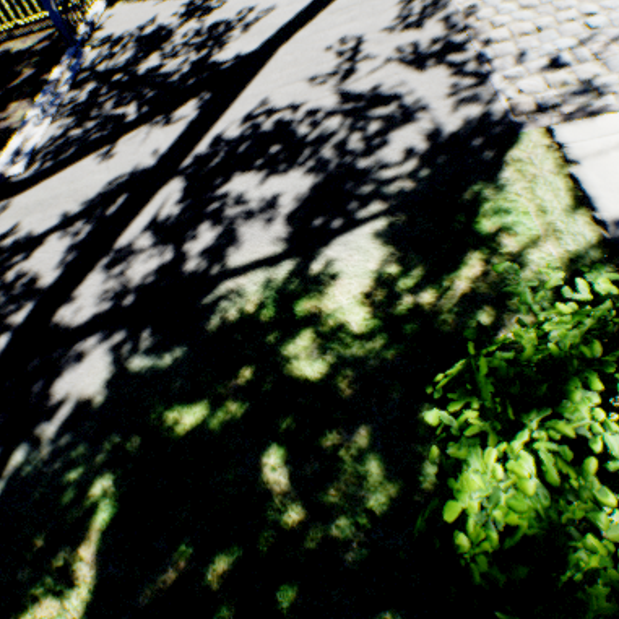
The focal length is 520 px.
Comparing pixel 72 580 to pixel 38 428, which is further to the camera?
pixel 38 428

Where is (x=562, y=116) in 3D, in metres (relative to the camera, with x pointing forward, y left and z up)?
(5.97, -2.81, 2.20)

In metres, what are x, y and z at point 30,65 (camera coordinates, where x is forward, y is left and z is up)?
(10.78, 6.35, 5.55)

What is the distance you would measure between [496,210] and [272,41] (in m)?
5.75

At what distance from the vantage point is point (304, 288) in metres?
5.40

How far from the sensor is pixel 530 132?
5.95m

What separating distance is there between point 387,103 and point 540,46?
211 cm

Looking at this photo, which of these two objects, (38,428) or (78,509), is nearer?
(78,509)

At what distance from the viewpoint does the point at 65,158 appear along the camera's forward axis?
8.12 meters

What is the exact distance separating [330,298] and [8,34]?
13.1 meters

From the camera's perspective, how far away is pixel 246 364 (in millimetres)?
4993

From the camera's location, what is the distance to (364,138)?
6671 millimetres

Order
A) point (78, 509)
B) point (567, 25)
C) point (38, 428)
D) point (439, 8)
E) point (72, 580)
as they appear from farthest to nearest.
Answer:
point (439, 8) → point (567, 25) → point (38, 428) → point (78, 509) → point (72, 580)

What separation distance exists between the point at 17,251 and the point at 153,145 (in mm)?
2566

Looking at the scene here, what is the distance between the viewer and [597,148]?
18.3ft

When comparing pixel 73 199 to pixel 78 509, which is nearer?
pixel 78 509

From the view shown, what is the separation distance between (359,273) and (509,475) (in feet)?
11.9

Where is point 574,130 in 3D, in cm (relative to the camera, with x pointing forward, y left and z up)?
(580, -283, 197)

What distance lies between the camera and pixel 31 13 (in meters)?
12.4

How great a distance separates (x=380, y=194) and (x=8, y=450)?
4752mm

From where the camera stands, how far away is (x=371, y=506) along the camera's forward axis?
4.04 metres

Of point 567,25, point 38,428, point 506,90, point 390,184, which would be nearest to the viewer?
point 38,428

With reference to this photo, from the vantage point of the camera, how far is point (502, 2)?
7878 millimetres
